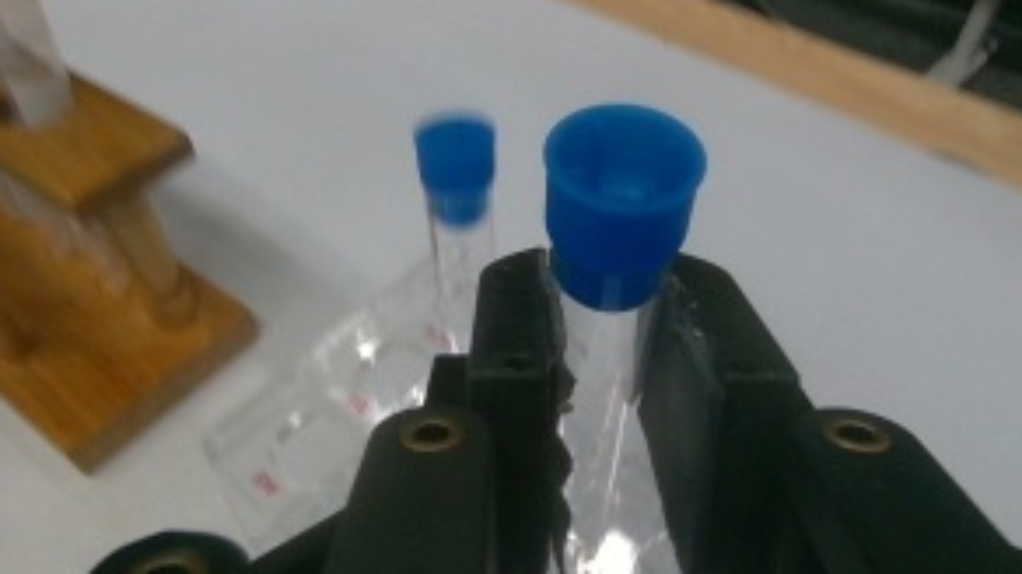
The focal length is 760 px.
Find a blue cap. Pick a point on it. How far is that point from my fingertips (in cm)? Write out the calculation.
Where the fingertips would meet: pixel (584, 319), depth: about 11.2 cm
Blue cap: pixel (456, 138), depth: about 15.0 cm
Ahead = object depth - fingertip depth = 15.0 - 11.2 = 3.8 cm
Right of the fingertips: about -2.2 cm
Down from the fingertips: about -3.4 cm
Distance = sqrt(ahead^2 + right^2 + down^2) = sqrt(3.8^2 + (-2.2)^2 + (-3.4)^2) = 5.6 cm
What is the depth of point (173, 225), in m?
0.302
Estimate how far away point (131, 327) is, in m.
0.246
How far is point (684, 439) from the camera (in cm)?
8.2
